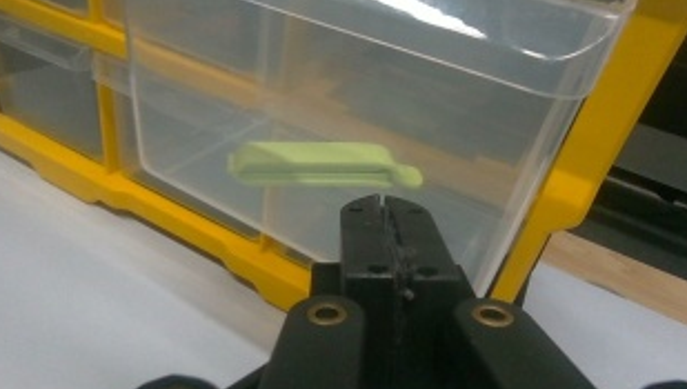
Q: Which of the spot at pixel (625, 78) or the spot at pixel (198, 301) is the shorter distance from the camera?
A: spot at pixel (625, 78)
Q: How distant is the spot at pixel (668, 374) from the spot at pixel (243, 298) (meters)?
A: 0.257
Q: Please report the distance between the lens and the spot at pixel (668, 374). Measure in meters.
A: 0.288
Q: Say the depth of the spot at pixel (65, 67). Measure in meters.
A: 0.270
